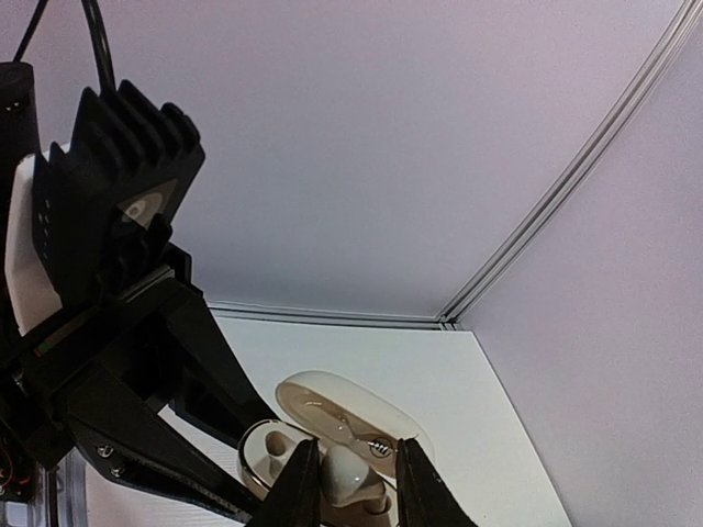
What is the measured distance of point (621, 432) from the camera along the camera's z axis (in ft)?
1.526

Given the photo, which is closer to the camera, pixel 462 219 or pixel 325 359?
pixel 325 359

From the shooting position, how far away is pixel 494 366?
2.330ft

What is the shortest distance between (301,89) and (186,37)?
13.6 cm

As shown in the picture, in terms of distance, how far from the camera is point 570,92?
0.472 meters

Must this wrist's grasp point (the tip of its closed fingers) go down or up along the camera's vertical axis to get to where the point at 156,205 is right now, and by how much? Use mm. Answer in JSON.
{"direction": "up", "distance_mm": 66}

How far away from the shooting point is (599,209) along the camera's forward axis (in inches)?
22.03

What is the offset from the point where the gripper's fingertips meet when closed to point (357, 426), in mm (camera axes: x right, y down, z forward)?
(0, -6, 7)

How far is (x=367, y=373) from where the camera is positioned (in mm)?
553

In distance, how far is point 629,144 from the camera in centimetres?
51.0

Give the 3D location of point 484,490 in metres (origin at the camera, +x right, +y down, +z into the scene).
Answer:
(0.201, 0.349, 0.477)

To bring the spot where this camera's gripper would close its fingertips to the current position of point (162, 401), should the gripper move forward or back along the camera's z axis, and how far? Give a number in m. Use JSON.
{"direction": "forward", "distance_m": 0.051}

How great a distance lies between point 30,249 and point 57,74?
0.332 meters

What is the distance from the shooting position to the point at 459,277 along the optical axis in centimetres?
73.8

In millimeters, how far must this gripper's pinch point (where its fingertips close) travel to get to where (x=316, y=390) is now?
22

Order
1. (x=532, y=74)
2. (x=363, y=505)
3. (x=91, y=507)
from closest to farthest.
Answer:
(x=363, y=505)
(x=91, y=507)
(x=532, y=74)

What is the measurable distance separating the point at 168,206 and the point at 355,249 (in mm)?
499

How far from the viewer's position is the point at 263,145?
1.336ft

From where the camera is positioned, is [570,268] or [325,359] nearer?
[325,359]

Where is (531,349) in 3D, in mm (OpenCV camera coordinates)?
(338, 166, 647)

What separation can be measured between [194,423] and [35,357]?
0.250ft

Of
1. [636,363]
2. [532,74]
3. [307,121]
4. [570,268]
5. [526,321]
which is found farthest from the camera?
[526,321]

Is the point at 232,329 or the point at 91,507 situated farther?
the point at 232,329

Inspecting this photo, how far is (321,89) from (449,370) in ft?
1.686

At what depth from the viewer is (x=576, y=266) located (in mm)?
591

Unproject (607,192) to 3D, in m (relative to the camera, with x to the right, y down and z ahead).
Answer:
(0.447, -0.123, 0.547)

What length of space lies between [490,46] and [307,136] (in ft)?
0.836
